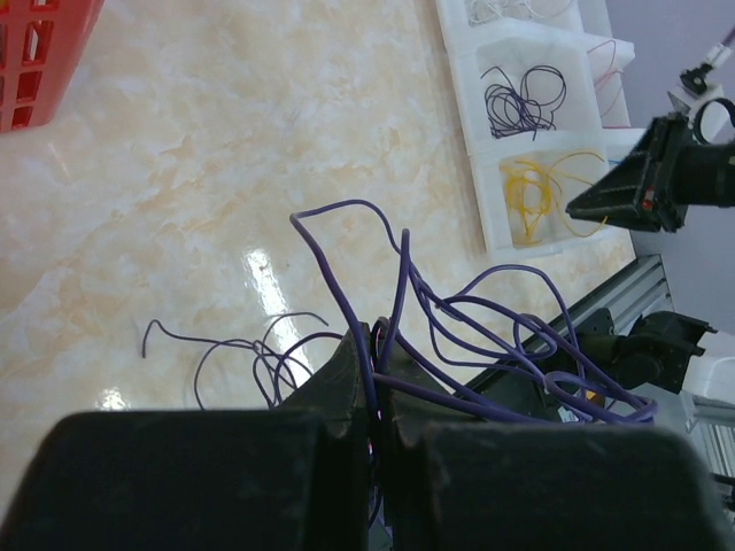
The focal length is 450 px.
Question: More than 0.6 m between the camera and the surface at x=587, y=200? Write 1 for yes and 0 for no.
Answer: 0

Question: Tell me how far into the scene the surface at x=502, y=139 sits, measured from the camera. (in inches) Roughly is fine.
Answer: approximately 19 in

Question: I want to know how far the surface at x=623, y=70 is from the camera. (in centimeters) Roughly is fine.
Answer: approximately 72 cm

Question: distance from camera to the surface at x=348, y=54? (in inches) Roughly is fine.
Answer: approximately 17 in

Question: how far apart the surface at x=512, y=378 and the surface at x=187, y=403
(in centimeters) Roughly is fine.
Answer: approximately 37 cm

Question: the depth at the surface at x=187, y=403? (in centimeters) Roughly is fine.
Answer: approximately 33 cm

